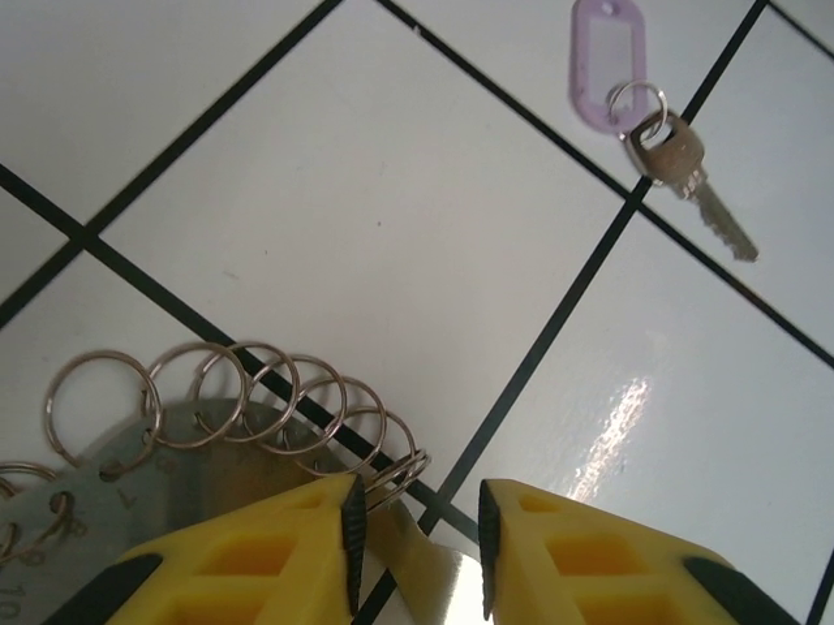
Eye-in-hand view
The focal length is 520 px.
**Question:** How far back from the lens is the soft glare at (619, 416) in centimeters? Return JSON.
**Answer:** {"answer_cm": 13.2}

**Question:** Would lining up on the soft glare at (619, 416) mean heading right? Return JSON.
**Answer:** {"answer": true}

